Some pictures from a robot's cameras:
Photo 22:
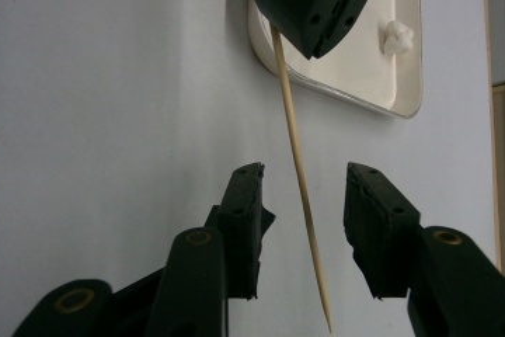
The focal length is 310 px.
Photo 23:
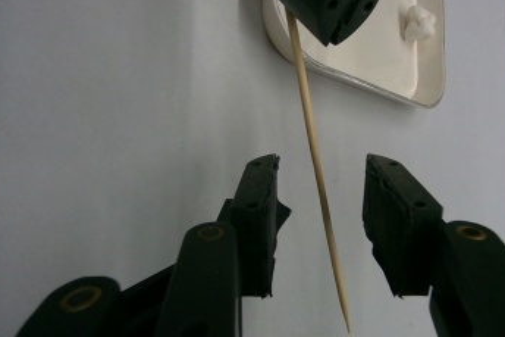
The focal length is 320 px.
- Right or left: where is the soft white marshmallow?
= right
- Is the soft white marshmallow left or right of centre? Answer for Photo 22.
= right
